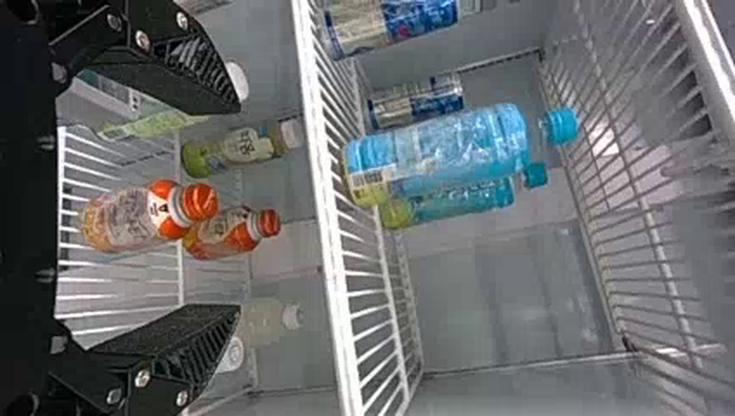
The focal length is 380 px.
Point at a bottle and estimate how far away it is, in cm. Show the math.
Pixel: (136, 217)
Edges: (82, 230), (218, 198)
Apparent size = √((218 − 82)² + (230 − 198)²) = 140 px
Actual size ≈ 14.1 cm
Distance from the camera = focal length × actual size / apparent size = 380 × 14.1 / 140 = 38.3 cm
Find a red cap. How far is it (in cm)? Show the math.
Pixel: (200, 201)
Edges: (200, 184), (200, 221)
Apparent size = 221 − 184 = 37 px
Actual size ≈ 3.7 cm
Distance from the camera = focal length × actual size / apparent size = 380 × 3.7 / 37 = 38.0 cm
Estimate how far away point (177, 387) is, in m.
0.124
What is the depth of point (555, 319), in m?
0.552
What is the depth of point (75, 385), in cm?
9.1
